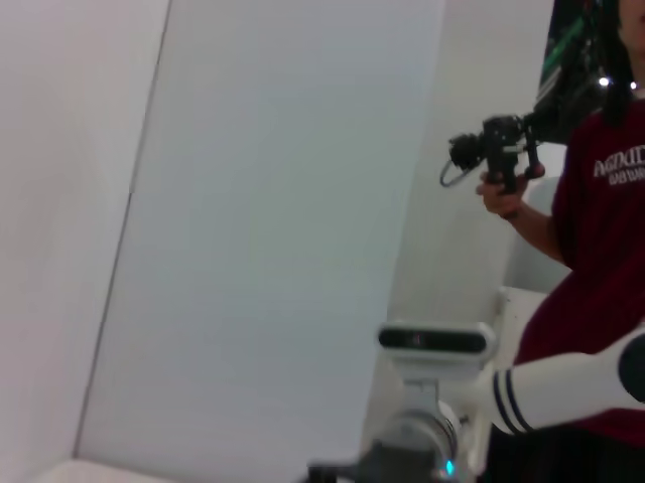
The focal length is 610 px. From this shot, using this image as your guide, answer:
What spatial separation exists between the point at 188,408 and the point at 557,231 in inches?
30.64

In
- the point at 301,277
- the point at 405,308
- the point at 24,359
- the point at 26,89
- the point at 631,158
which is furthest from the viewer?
the point at 405,308

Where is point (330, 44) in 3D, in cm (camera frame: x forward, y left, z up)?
(87.7, -2.1, 28.5)

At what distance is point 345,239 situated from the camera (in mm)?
875

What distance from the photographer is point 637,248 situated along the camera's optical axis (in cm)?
102.6

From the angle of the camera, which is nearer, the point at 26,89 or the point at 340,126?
the point at 26,89

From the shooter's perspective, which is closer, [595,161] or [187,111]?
[187,111]

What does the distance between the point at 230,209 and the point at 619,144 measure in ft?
2.271

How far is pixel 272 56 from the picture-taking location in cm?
87.7

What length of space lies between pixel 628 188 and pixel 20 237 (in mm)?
935

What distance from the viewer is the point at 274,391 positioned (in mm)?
859

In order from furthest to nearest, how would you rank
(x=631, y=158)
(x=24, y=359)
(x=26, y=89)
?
(x=631, y=158), (x=24, y=359), (x=26, y=89)

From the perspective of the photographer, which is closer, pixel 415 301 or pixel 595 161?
pixel 595 161

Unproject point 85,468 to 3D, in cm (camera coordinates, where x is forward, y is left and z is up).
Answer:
(82.9, 30.8, -30.0)

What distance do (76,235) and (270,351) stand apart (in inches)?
11.86

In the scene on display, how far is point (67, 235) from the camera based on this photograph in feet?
2.387

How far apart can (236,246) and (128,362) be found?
22.4cm

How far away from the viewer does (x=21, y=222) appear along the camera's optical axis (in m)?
0.632

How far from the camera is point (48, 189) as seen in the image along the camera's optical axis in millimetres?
670

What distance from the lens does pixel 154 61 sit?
0.871 meters

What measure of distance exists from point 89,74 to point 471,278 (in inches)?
50.56

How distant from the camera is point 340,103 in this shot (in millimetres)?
877

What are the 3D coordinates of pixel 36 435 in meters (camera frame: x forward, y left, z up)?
(0.759, 0.341, -0.234)
